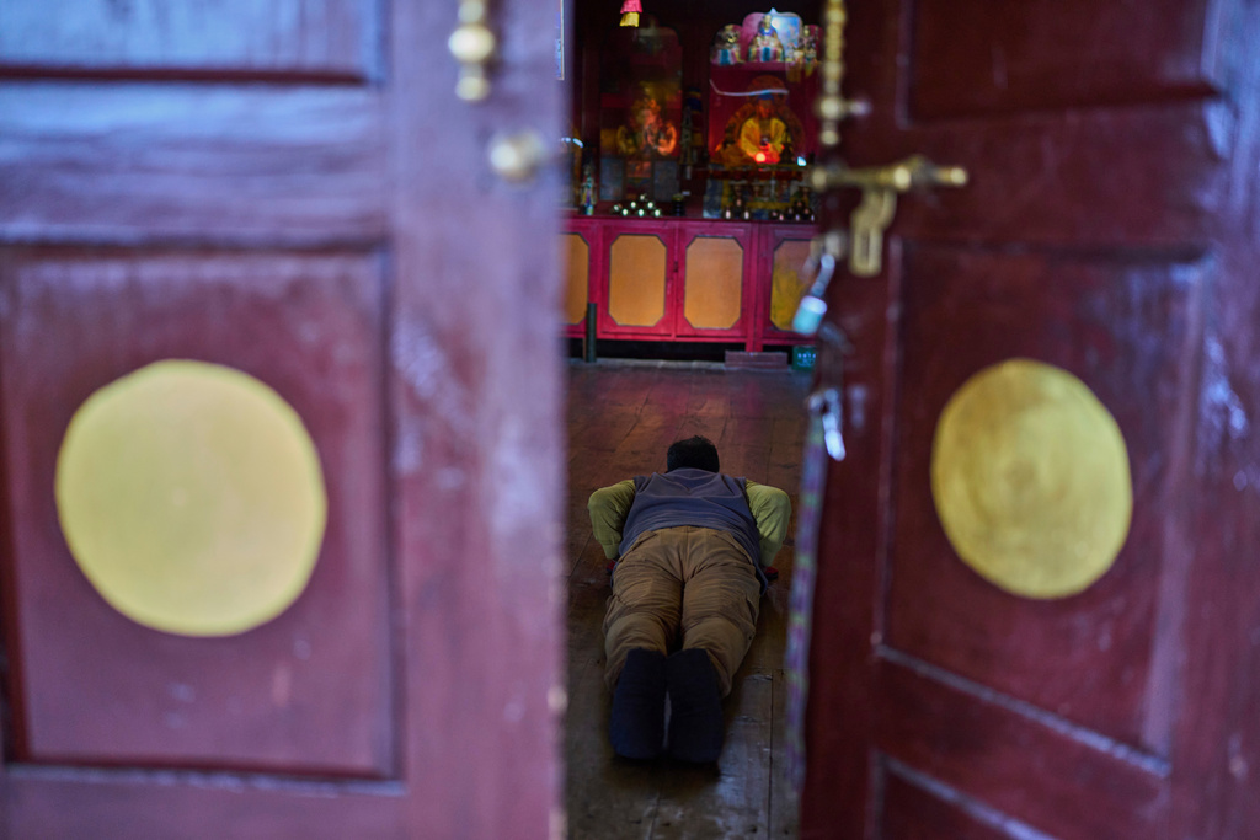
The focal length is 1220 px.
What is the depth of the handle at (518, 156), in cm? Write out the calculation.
Edges: (487, 155), (548, 155)
Actual size ≈ 4.7 cm
Apparent size = 548 - 487 = 61 px
Depth = focal length × actual size / apparent size = 1220 × 4.7 / 61 = 94.0 cm
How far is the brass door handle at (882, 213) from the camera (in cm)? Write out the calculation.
Edges: (809, 182), (968, 182)
Actual size ≈ 16.8 cm
Apparent size = 968 - 809 = 159 px
Depth = focal length × actual size / apparent size = 1220 × 16.8 / 159 = 128.9 cm
